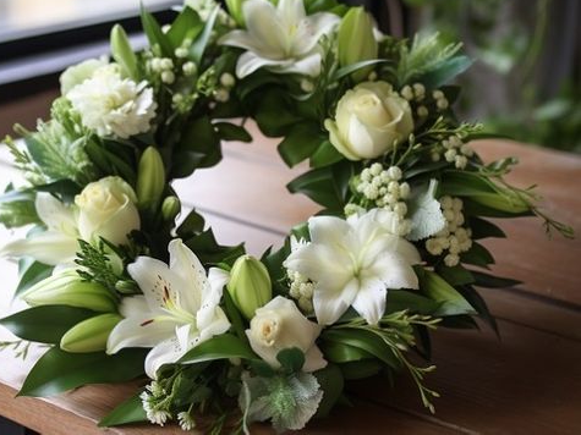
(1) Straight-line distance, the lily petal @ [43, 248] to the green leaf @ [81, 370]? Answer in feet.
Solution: 0.4
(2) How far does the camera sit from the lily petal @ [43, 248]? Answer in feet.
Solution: 4.9
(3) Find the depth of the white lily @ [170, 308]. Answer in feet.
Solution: 4.6
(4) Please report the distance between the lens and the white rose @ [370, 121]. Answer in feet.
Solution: 4.8
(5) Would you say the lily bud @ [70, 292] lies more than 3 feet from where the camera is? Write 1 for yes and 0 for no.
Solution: 1
